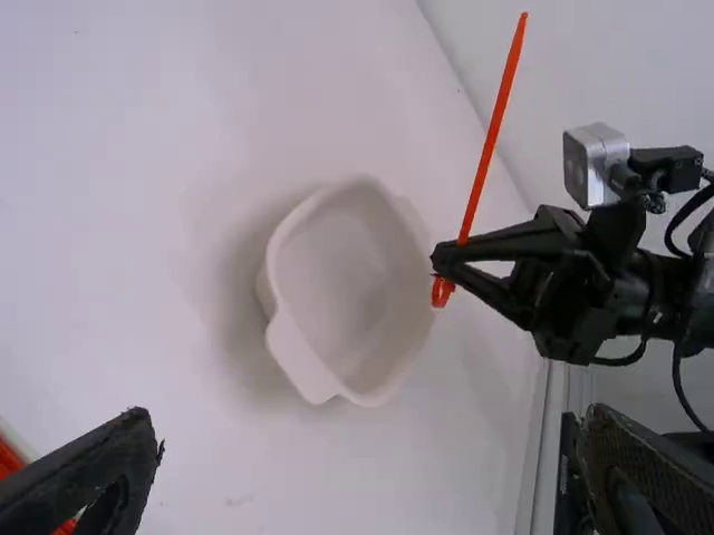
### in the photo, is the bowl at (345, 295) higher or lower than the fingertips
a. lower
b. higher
b

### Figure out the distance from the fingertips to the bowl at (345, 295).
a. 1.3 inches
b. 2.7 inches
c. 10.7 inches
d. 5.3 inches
c

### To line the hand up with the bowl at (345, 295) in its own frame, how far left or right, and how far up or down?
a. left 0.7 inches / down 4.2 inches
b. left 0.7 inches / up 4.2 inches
a

